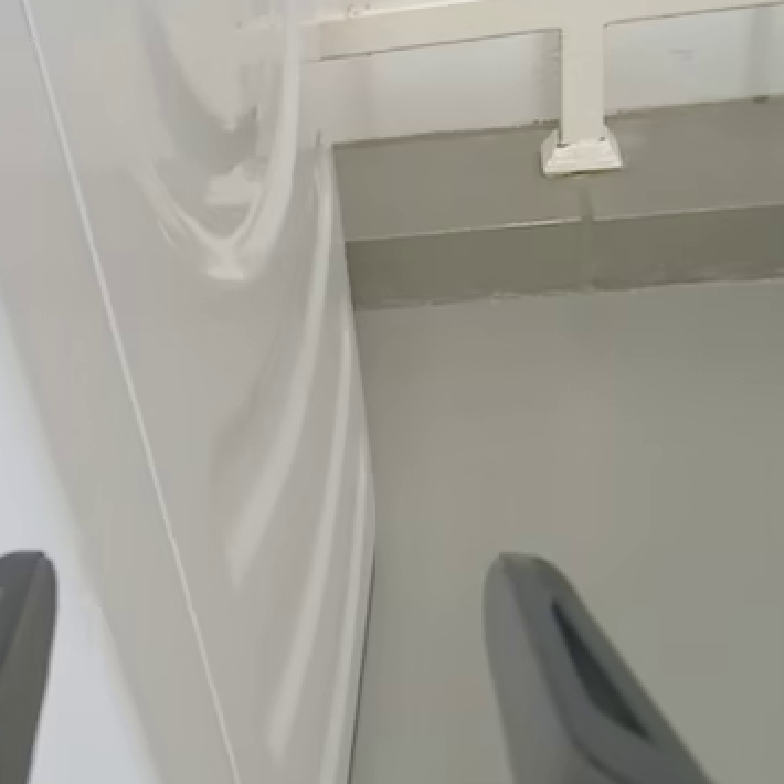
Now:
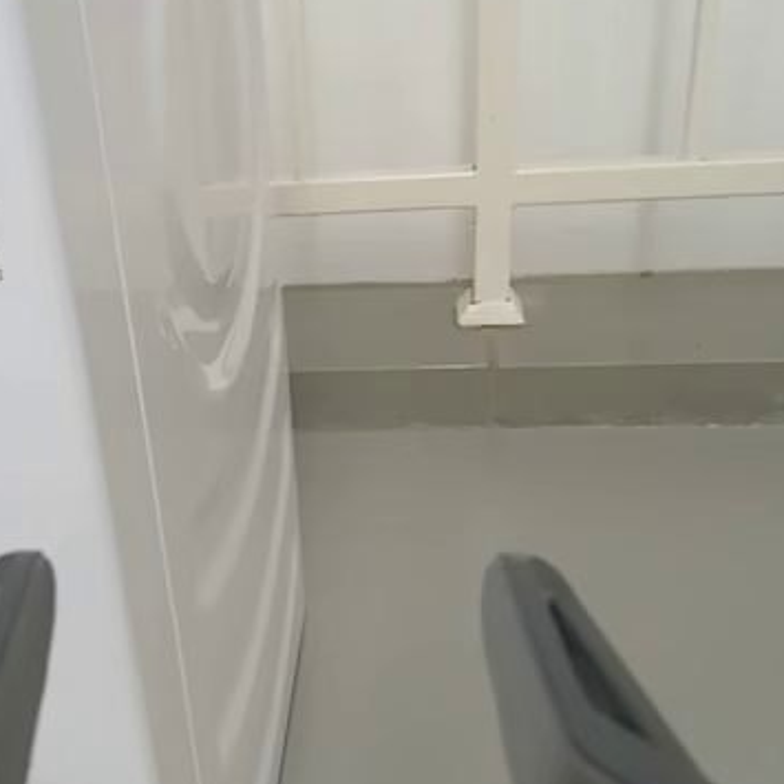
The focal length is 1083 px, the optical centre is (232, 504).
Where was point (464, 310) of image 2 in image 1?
[551, 155]
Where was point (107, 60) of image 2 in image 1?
out of view
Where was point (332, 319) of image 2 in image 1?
[395, 177]
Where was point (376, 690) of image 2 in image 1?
[464, 616]
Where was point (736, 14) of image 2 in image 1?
out of view
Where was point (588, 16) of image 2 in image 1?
out of view
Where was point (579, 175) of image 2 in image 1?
out of view
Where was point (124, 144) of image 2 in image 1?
out of view
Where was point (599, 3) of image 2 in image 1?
out of view
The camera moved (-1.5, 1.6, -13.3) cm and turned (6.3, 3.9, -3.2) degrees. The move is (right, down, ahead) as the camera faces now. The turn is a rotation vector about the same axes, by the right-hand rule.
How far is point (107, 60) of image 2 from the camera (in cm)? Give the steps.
In image 1: out of view, so can't triangulate
Depth ≈ 35.0 cm
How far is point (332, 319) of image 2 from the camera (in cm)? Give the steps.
In image 1: (395, 177)
Lens distortion: small
Corrected for the turn = (395, 177) rotated by (-6.3, -3.9, 3.2) degrees = (331, 313)
Disparity in y = 313 - 319 = -6 px, too small to triangulate
Depth ≈ 136.1 cm
